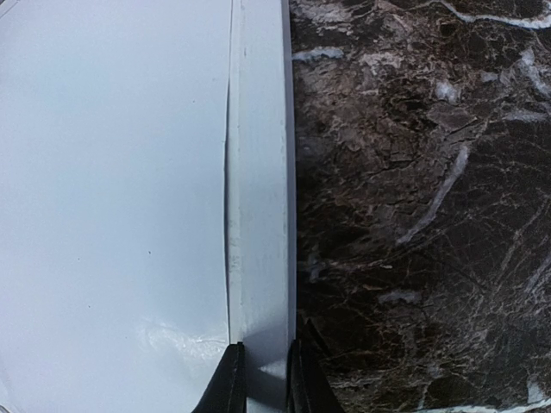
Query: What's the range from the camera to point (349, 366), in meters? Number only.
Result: 0.095
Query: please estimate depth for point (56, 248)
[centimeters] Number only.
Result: 12.9
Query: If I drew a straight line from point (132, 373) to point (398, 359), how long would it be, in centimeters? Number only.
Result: 12.3
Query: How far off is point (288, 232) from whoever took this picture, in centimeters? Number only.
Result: 9.4
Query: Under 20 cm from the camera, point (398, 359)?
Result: yes
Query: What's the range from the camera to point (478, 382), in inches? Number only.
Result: 3.2
